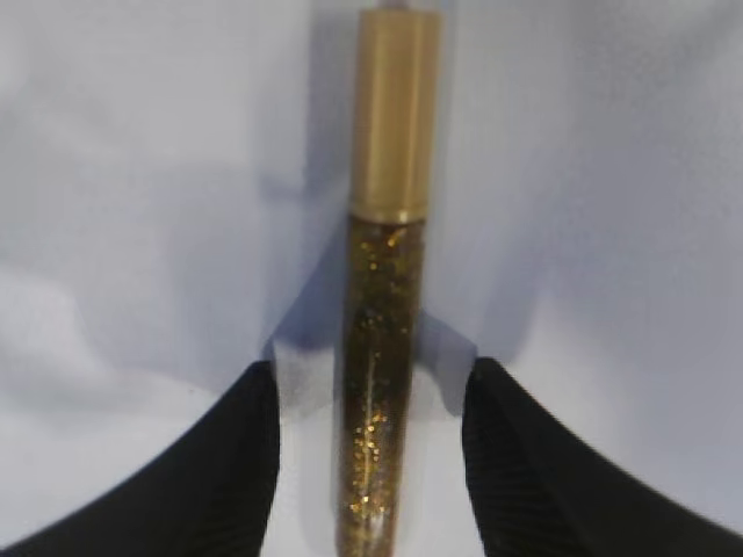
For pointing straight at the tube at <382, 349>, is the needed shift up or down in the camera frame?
Up
